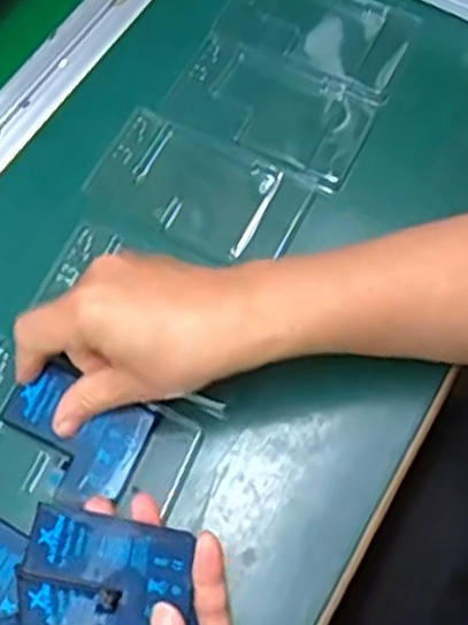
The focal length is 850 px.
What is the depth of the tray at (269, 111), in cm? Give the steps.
Edge pixels: (185, 69), (362, 146)
Real size ≈ 12.6 cm
Apparent size = √((362 - 185)² + (146 - 69)²) = 193 px
Depth = focal length · real size / apparent size = 850 · 12.6 / 193 = 55.5 cm
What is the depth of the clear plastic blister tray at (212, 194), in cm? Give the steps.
Edge pixels: (103, 154), (291, 238)
Real size ≈ 12.7 cm
Apparent size = √((291 - 103)² + (238 - 154)²) = 206 px
Depth = focal length · real size / apparent size = 850 · 12.7 / 206 = 52.4 cm
